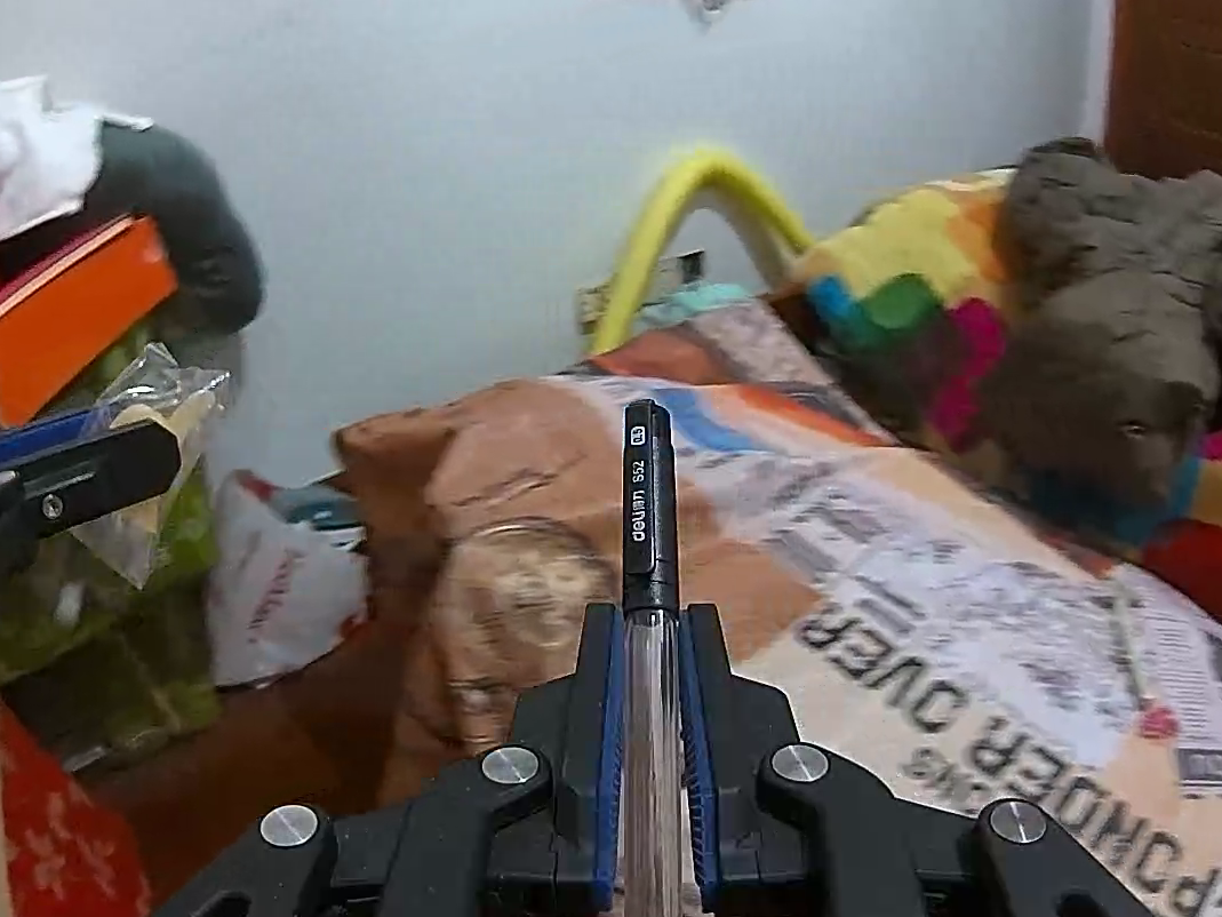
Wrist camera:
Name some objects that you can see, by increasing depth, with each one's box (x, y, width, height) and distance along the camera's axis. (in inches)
1. white plastic bag: [208, 471, 159, 216], 37.2 in
2. yellow curved tube: [589, 149, 224, 205], 52.4 in

